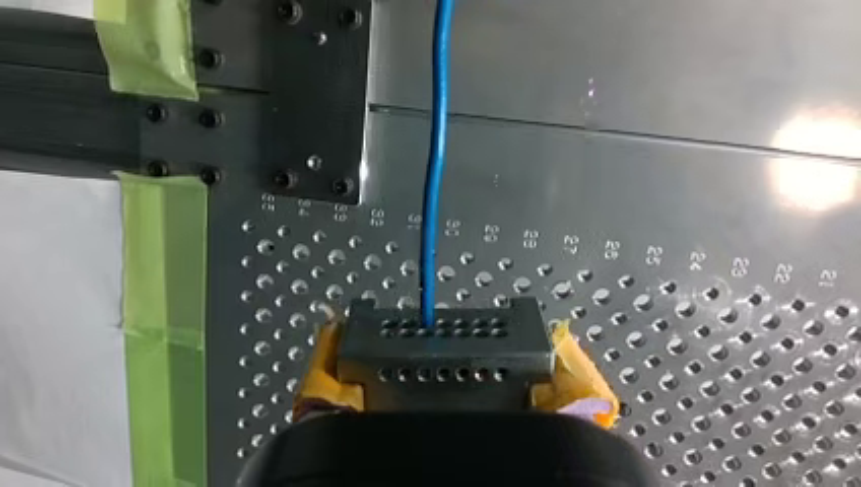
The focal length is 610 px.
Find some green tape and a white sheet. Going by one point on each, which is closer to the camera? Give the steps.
Green tape: pixel (165, 199), depth ≈ 33.5 cm
White sheet: pixel (63, 410), depth ≈ 38.5 cm
Depths: 33.5 < 38.5
Closer to the camera: green tape
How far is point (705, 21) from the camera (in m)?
0.271
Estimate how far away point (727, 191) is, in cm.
28.7
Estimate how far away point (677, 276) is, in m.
0.301
